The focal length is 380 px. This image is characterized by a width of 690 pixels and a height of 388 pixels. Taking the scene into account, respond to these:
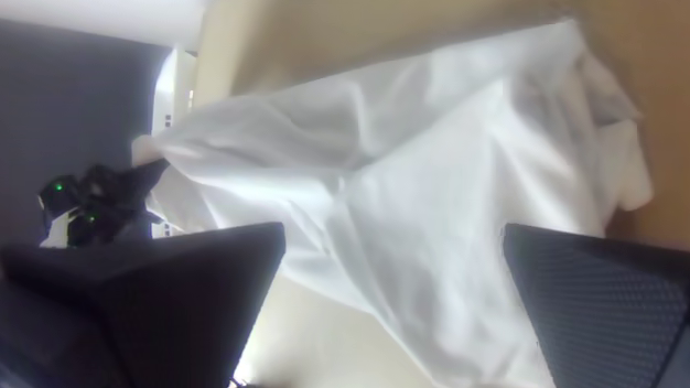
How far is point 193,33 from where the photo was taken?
1.31 m

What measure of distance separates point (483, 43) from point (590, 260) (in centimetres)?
19.3

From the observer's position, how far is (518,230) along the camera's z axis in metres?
0.09

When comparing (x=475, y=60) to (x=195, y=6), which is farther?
(x=195, y=6)

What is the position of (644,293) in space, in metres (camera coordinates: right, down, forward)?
(0.047, 0.019, 0.046)

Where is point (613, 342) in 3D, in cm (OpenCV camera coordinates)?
(4.8, 3.0, 5.4)

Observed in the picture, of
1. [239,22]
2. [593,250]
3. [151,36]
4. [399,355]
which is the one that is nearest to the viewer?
[593,250]

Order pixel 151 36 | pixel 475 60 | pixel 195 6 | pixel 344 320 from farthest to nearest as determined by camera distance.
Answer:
pixel 151 36 → pixel 195 6 → pixel 344 320 → pixel 475 60

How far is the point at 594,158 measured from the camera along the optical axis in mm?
150

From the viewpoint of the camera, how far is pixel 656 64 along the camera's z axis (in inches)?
5.71

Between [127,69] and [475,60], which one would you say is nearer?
[475,60]

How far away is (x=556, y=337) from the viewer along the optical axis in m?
0.07

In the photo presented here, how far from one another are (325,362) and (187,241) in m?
0.34

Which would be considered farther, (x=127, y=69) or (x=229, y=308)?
(x=127, y=69)

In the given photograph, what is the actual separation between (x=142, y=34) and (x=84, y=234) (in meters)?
1.24

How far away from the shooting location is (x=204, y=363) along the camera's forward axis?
74 millimetres

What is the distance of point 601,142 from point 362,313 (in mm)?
244

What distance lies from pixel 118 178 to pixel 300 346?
0.30 meters

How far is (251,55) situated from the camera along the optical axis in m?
0.49

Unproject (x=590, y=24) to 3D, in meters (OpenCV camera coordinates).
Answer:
(0.143, -0.096, 0.172)

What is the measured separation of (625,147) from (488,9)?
0.14 meters

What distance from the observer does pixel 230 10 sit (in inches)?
22.10

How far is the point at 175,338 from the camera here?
2.57 inches
